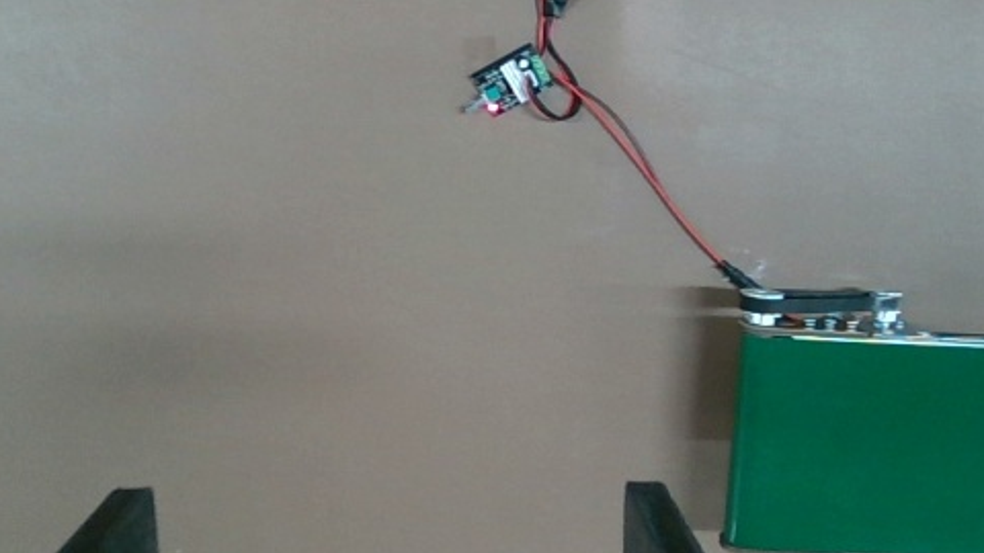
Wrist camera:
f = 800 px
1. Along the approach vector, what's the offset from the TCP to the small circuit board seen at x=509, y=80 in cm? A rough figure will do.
41 cm
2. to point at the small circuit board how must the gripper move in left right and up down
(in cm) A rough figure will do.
5 cm right, 11 cm up
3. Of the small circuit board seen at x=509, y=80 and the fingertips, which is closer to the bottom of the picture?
the fingertips
